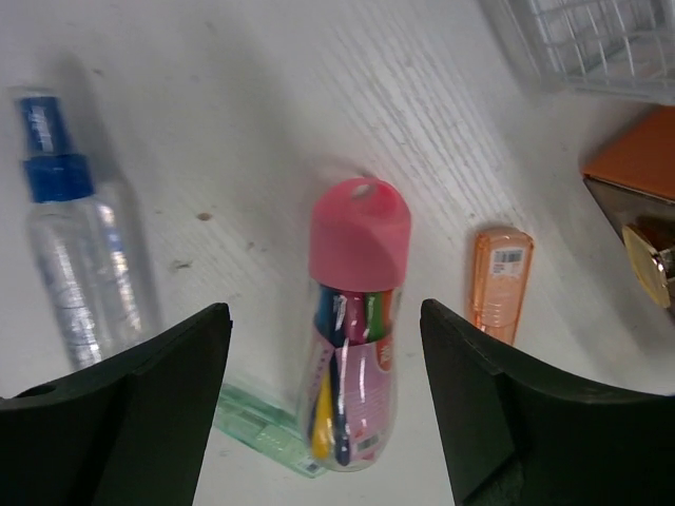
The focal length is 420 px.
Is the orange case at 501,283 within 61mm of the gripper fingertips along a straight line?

No

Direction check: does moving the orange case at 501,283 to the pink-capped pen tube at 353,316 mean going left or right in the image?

Left

